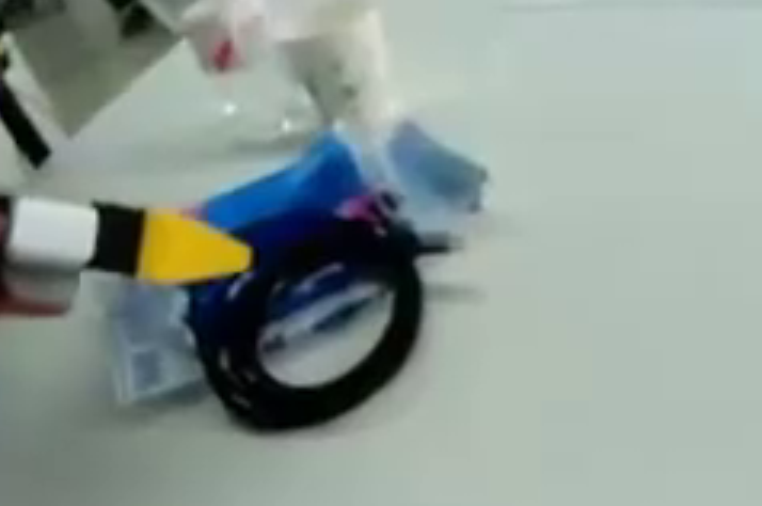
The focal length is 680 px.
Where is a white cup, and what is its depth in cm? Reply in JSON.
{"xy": [331, 52], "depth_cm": 40.0}
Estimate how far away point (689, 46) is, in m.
0.40
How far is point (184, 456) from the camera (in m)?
0.29
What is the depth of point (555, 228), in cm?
31.6
